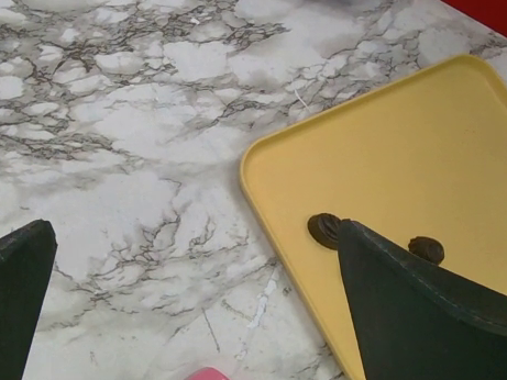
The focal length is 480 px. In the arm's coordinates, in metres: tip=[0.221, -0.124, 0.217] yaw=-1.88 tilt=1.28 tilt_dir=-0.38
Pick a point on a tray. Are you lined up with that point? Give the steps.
Tray: at (425, 159)
Going straight down, the gripper lands at: (142, 310)
Offset right in the picture ~ 0.250 m
Offset up in the picture ~ 0.135 m
Picture right, in the arm's axes = (cos(yaw), sin(yaw)) = (cos(-1.88), sin(-1.88)) = (-0.304, -0.953)
Picture up, in the arm's axes = (-sin(yaw), cos(yaw)) = (0.953, -0.304)
Move = offset right * picture right + offset up * picture up = 0.250 * (-0.304, -0.953) + 0.135 * (0.953, -0.304) = (0.053, -0.279) m
Target = tip + move = (0.221, -0.124) + (0.053, -0.279) = (0.274, -0.403) m
Length of the move = sqrt(0.053**2 + (-0.279)**2) = 0.284 m
Lined up (within 0.02 m)? 0.284 >= 0.02, so no
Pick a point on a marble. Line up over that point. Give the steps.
Marble: at (133, 71)
Going straight down, the gripper lands at: (142, 310)
Offset right in the picture ~ -0.018 m
Offset up in the picture ~ 0.193 m
Picture right, in the arm's axes = (cos(yaw), sin(yaw)) = (cos(-1.88), sin(-1.88)) = (-0.304, -0.953)
Picture up, in the arm's axes = (-sin(yaw), cos(yaw)) = (0.953, -0.304)
Move = offset right * picture right + offset up * picture up = -0.018 * (-0.304, -0.953) + 0.193 * (0.953, -0.304) = (0.189, -0.042) m
Target = tip + move = (0.221, -0.124) + (0.189, -0.042) = (0.410, -0.166) m
Length of the move = sqrt(0.189**2 + (-0.042)**2) = 0.194 m
Lined up already (within 0.02 m)? 0.194 >= 0.02, so no
